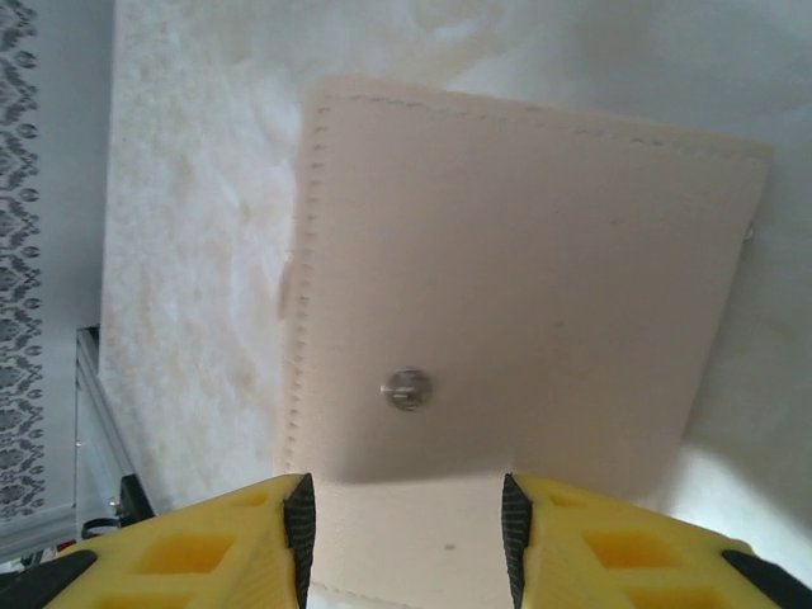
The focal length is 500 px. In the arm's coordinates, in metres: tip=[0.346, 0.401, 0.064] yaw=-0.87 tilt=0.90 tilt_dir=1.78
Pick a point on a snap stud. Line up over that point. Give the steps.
Snap stud: pixel (406, 388)
Going straight down, the gripper lands at: (422, 493)
Gap right in the image ~ 0.000 m
Gap up in the image ~ 0.021 m
Image right, in the arm's axes = (cos(yaw), sin(yaw)) = (cos(-0.87), sin(-0.87)) = (0.645, -0.764)
Image up, in the arm's axes = (-sin(yaw), cos(yaw)) = (0.764, 0.645)
Move = gap right * image right + gap up * image up = 0.000 * (0.645, -0.764) + 0.021 * (0.764, 0.645) = (0.016, 0.014) m
New position = tip + move = (0.346, 0.401) + (0.016, 0.014) = (0.362, 0.415) m
Distance to move = sqrt(0.016**2 + 0.014**2) = 0.021 m
Lined up before the move (within 0.02 m)? 0.021 >= 0.02, so no
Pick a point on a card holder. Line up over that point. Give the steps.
Card holder: pixel (533, 279)
Going straight down, the gripper lands at: (422, 493)
Gap right in the image ~ 0.017 m
Gap up in the image ~ 0.040 m
Image right, in the arm's axes = (cos(yaw), sin(yaw)) = (cos(-0.87), sin(-0.87)) = (0.645, -0.764)
Image up, in the arm's axes = (-sin(yaw), cos(yaw)) = (0.764, 0.645)
Move = gap right * image right + gap up * image up = 0.017 * (0.645, -0.764) + 0.040 * (0.764, 0.645) = (0.042, 0.013) m
New position = tip + move = (0.346, 0.401) + (0.042, 0.013) = (0.388, 0.414) m
Distance to move = sqrt(0.042**2 + 0.013**2) = 0.044 m
Lined up before the move (within 0.02 m)? 0.044 >= 0.02, so no
